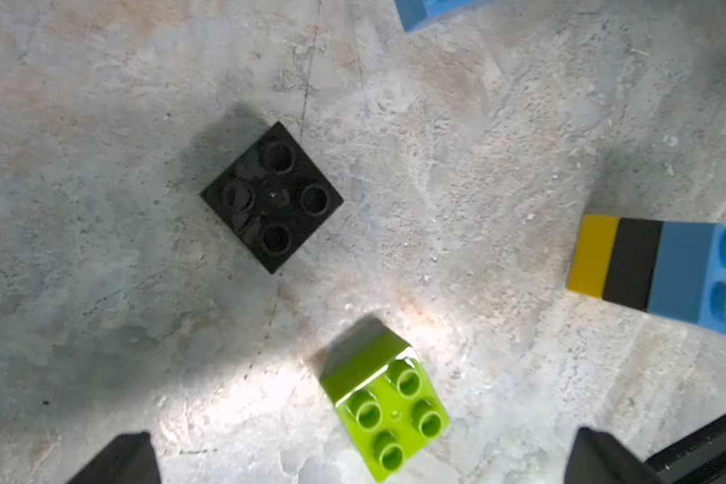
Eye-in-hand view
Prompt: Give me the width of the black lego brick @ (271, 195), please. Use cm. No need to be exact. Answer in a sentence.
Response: To fit around the black lego brick @ (271, 195), the fingers should spread 3 cm.

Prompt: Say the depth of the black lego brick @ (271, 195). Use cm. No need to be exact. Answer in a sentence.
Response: The black lego brick @ (271, 195) has a depth from the camera of 14 cm.

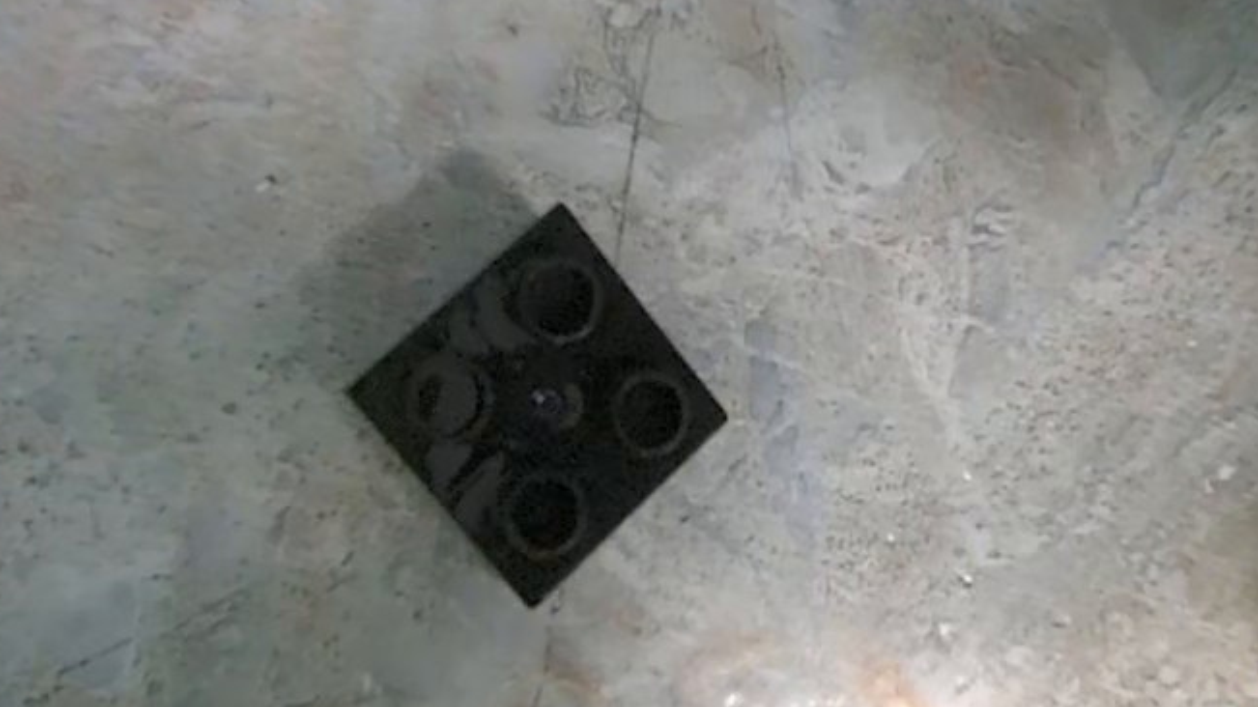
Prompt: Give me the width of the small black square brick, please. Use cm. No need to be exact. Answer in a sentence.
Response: To fit around the small black square brick, the fingers should spread 3 cm.

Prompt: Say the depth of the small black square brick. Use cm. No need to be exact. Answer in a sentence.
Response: The small black square brick has a depth from the camera of 15 cm.

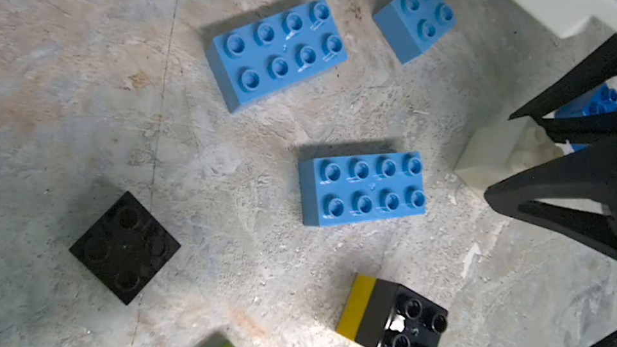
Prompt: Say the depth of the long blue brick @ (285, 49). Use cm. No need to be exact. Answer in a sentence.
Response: The long blue brick @ (285, 49) has a depth from the camera of 21 cm.

